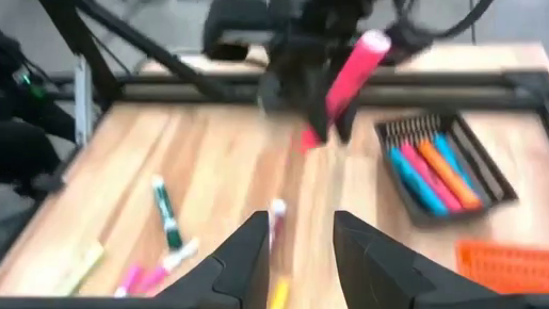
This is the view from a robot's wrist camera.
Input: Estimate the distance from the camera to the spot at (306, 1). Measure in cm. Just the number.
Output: 25.2
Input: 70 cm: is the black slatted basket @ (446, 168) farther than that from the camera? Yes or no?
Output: No.
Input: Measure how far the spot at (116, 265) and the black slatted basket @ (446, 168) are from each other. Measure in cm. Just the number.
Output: 43.2
